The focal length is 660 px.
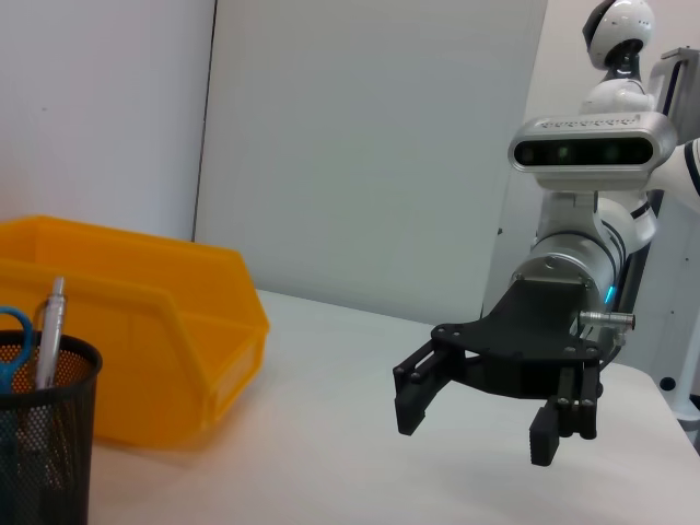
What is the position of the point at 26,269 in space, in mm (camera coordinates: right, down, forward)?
(-202, 3, 430)

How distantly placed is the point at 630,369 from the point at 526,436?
273 millimetres

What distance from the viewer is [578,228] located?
18.28 inches

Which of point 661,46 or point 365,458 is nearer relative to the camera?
point 365,458

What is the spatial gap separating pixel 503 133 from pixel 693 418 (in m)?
1.604

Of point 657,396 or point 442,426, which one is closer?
point 442,426

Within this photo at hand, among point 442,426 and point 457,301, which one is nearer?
point 442,426

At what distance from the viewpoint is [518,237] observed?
2.531 m

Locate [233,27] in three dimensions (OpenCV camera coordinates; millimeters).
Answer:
(-134, -291, 820)

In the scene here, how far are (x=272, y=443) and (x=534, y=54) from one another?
0.527 meters

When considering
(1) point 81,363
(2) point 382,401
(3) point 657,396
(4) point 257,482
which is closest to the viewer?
(1) point 81,363

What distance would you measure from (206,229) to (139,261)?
339mm

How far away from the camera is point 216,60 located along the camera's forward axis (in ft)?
2.734

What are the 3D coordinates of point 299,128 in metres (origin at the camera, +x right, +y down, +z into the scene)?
(-0.055, -0.171, 0.831)

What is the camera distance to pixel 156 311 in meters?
0.424

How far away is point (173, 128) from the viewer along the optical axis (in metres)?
0.778

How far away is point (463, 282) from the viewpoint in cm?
83.1

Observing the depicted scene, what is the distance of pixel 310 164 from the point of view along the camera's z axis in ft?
2.751

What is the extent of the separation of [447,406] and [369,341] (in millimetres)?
155

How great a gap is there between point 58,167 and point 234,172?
29.3 centimetres

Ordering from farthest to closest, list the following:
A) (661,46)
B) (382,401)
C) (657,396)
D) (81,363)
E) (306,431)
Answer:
(661,46) → (657,396) → (382,401) → (306,431) → (81,363)

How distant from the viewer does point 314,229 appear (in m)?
0.857

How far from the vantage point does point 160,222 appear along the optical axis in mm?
797
